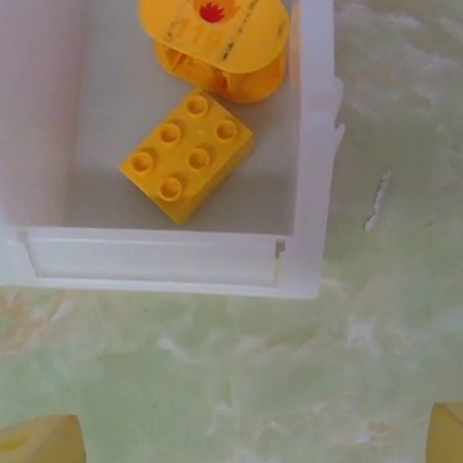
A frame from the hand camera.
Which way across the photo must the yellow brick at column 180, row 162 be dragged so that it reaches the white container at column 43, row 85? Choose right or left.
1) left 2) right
1)
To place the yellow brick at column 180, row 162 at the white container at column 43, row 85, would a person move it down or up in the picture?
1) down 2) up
2)
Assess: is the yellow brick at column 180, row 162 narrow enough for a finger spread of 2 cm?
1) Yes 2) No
2)
